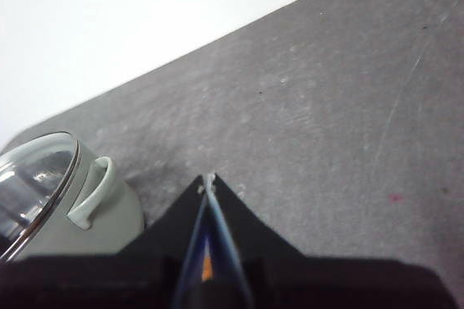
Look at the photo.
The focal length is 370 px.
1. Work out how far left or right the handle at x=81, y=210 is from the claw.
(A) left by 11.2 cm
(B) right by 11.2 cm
(A) left by 11.2 cm
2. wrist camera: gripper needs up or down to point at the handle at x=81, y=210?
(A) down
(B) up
(A) down
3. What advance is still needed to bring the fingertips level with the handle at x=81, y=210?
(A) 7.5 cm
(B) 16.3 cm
(B) 16.3 cm
